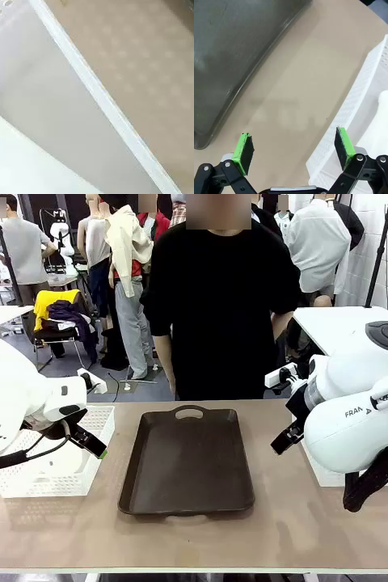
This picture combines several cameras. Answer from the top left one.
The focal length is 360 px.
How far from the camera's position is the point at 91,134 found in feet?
0.861

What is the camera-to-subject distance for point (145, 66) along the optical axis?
255 mm

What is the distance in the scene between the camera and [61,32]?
20.1cm

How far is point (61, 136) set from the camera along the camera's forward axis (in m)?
0.270

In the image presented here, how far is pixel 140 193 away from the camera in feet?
0.798

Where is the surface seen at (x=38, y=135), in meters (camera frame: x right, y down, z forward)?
(-0.046, 0.029, 0.277)

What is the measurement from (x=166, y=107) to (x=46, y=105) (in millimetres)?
93

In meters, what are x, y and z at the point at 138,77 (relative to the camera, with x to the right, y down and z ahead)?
(0.030, -0.014, 0.256)

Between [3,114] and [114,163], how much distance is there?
0.102 meters

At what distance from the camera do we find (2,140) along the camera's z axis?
11.06 inches

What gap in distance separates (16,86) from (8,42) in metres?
0.039

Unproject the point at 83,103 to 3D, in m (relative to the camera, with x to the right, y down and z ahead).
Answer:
(-0.010, 0.005, 0.268)

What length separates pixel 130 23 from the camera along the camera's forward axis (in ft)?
0.866

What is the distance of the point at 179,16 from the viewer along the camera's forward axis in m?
0.252

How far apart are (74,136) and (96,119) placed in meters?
0.021

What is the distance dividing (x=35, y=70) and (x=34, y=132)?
0.049m

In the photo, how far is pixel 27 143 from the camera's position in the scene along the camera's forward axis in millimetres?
276
